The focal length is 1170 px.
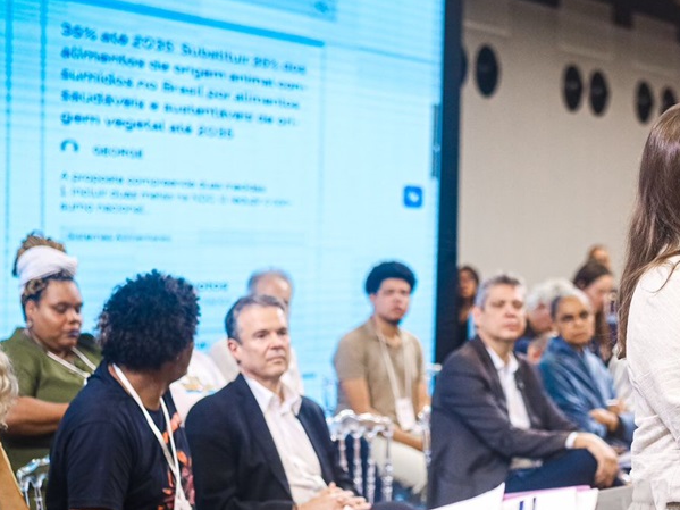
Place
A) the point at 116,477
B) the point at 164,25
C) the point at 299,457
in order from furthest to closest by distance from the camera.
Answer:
the point at 164,25 > the point at 299,457 > the point at 116,477

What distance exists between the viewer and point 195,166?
4.42m

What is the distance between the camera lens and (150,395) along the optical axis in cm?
280

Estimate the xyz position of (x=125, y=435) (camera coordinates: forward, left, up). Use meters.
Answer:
(2.65, 0.48, -0.41)

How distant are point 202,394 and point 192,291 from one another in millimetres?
1221

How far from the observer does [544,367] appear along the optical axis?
4900 millimetres

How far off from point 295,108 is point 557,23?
4440 millimetres

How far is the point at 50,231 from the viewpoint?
13.0ft

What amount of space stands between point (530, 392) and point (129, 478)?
2148mm

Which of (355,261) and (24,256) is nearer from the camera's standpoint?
(24,256)

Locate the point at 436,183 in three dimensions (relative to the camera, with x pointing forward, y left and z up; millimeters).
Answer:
(5466, -452, 334)

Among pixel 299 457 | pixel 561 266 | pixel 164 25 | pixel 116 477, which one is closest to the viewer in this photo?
pixel 116 477

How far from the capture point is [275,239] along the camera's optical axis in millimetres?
4721

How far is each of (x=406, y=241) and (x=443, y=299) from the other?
0.36 meters

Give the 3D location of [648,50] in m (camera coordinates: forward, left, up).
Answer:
(9.53, -2.54, 1.68)

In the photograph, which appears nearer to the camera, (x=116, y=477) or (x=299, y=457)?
(x=116, y=477)

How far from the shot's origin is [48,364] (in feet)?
12.0

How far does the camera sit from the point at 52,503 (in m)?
2.75

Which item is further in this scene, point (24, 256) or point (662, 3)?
point (662, 3)

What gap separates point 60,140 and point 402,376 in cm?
182

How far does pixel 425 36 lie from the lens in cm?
545

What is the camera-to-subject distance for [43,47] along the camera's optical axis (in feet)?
13.1

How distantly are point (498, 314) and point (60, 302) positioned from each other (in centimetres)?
154
